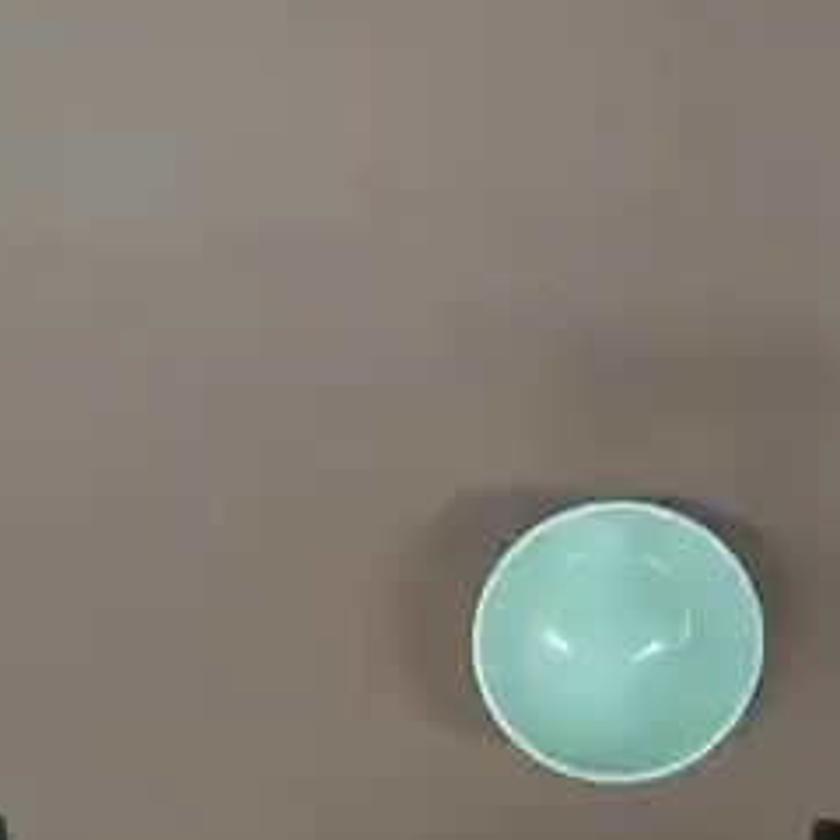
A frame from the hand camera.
<question>Let me know whether the small green bowl at (617, 621) exceeds 0.2 meters in width.</question>
<answer>No</answer>
